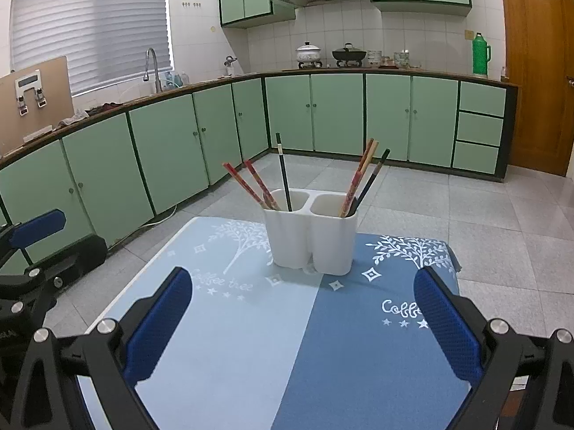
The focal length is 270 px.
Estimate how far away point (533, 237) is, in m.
1.13
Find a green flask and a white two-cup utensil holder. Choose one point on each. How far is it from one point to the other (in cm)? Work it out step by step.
Green flask: pixel (480, 50), depth ≈ 143.7 cm
White two-cup utensil holder: pixel (301, 234), depth ≈ 42.5 cm
Offset in the image plane ≈ 169.0 cm
Depth offset = 143.7 - 42.5 = 101.2 cm
Distance = √(offset in the image plane² + depth offset²) = √(169.0² + 101.2²) = 197.0 cm
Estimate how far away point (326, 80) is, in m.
2.06
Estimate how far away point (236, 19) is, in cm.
221.8
